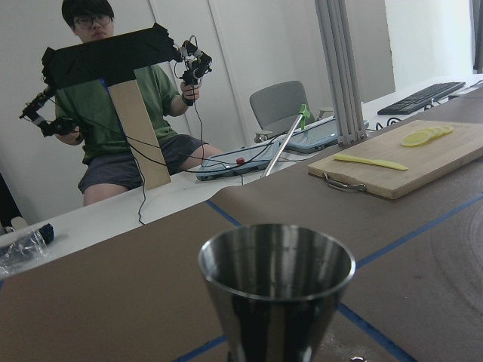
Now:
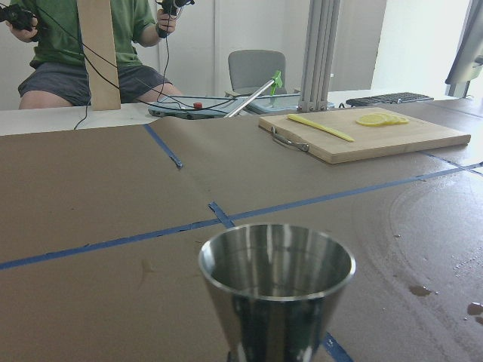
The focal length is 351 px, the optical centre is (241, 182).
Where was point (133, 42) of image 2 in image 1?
[164, 116]
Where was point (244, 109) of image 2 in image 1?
[284, 151]
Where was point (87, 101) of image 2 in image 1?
[139, 181]
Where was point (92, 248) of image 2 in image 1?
[215, 346]
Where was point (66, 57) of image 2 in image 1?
[111, 148]
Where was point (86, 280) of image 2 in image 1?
out of view
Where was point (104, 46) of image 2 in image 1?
[145, 132]
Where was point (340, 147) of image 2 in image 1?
[397, 179]
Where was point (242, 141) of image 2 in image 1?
[300, 195]
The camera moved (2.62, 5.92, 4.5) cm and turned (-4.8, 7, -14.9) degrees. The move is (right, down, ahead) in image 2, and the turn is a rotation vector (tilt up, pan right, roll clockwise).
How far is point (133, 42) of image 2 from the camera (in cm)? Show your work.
Match in image 1: (164, 116)
Lens distortion: small
Without the rotation = (164, 116) rotated by (4.8, -7, 14.9) degrees = (141, 58)
Parallax in y = 58 − 42 = 16 px
Pixels from centre = 58 − 182 = -124 px
Depth = (focal length × move down − pixels from centre × move ahead) ÷ parallax = (351 × 5.92 − (-124) × 4.5) ÷ 16 = (2077.92 − (-558)) ÷ 16 = 2635.92 ÷ 16 = 164.7 cm
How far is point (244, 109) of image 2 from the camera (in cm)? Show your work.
Match in image 1: (284, 151)
Lens distortion: small
Without the rotation = (284, 151) rotated by (4.8, -7, 14.9) degrees = (252, 128)
Parallax in y = 128 − 109 = 19 px
Pixels from centre = 128 − 182 = -54 px
Depth = (focal length × move down − pixels from centre × move ahead) ÷ parallax = (351 × 5.92 − (-54) × 4.5) ÷ 19 = (2077.92 − (-243)) ÷ 19 = 2320.92 ÷ 19 = 122.2 cm
